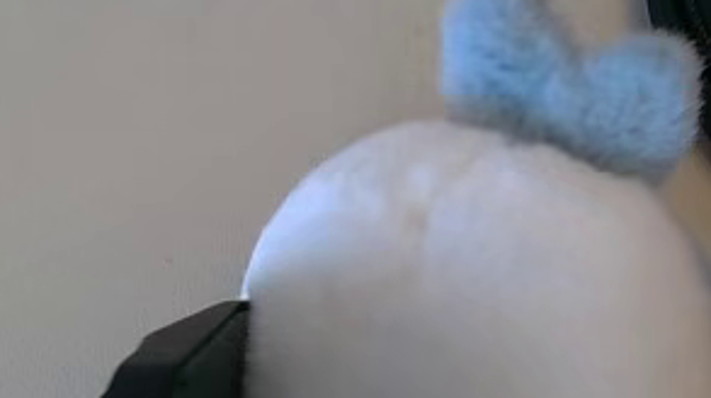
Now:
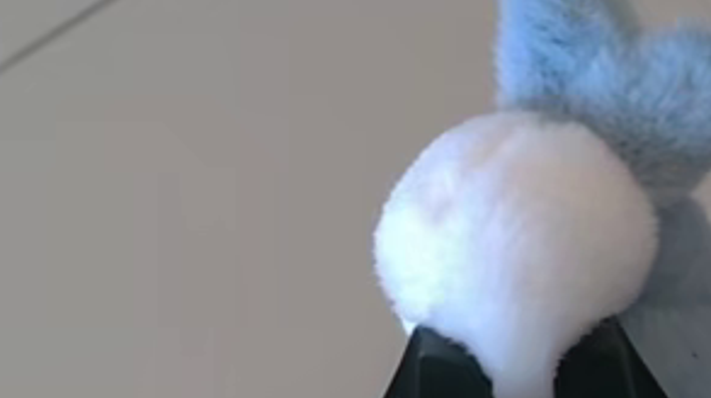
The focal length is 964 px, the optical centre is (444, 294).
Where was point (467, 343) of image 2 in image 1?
moved
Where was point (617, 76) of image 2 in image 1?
moved
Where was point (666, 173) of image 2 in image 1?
moved
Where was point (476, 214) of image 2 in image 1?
moved
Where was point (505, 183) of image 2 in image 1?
moved
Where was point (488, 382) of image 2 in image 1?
moved
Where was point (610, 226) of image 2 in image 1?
moved
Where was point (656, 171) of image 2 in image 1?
moved
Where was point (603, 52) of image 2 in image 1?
moved
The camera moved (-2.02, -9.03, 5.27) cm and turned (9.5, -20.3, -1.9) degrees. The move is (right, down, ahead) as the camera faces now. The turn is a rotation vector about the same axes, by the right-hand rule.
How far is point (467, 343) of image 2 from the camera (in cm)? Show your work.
Same point in image 1: it moved, so can't triangulate
Depth ≈ 10.8 cm
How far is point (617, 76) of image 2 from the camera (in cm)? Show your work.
Same point in image 1: it moved, so can't triangulate
Depth ≈ 11.9 cm
